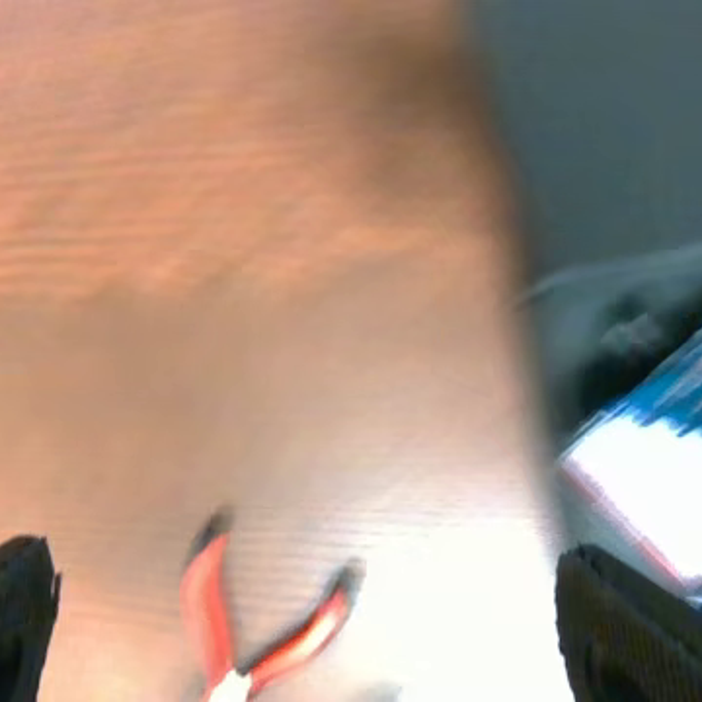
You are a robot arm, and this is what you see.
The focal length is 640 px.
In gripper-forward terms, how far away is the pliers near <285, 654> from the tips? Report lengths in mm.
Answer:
149 millimetres
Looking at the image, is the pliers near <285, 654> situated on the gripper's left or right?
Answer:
left
